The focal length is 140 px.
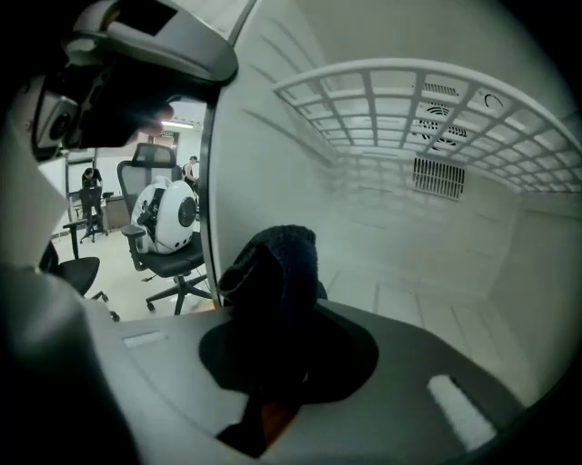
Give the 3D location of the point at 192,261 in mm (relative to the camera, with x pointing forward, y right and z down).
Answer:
(657, -565, 175)

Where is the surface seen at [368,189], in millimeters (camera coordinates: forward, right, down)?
(208, 126, -68)

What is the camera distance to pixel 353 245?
23.9 cm

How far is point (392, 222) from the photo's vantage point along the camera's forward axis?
197 millimetres

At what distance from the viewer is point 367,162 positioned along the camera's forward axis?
0.199 meters

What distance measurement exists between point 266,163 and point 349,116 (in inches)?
3.95

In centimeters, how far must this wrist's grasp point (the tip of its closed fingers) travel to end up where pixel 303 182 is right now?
12.1

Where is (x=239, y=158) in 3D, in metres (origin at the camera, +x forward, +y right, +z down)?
(0.083, -0.036, -0.048)

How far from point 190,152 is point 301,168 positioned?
4753 millimetres

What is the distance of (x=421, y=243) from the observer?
6.88 inches

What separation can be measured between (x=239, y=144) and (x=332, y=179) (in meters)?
0.183

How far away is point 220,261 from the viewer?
9.2 cm

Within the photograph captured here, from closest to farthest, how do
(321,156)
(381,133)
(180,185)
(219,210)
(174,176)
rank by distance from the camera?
(219,210) < (381,133) < (321,156) < (180,185) < (174,176)

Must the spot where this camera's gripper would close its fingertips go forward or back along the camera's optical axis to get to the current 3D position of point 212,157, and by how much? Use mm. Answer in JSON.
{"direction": "back", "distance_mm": 33}

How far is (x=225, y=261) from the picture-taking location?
0.101 meters

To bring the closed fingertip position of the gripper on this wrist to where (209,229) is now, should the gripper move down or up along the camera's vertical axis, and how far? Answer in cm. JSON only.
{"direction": "up", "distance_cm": 5.3}

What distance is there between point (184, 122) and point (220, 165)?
4.942m

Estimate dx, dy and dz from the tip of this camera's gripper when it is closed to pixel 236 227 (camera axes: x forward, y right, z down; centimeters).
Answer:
(-1.2, -3.4, -5.5)

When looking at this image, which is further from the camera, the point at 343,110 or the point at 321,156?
the point at 321,156

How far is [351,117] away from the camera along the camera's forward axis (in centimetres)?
11.1

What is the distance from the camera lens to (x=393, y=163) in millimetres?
178

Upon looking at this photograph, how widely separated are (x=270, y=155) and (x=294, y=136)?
4.0 cm

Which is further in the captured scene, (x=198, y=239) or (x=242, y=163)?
(x=198, y=239)

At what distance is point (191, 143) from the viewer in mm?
3045

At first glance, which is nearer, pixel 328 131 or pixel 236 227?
pixel 236 227

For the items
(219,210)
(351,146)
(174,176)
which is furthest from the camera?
(174,176)

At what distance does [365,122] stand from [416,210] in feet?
0.512
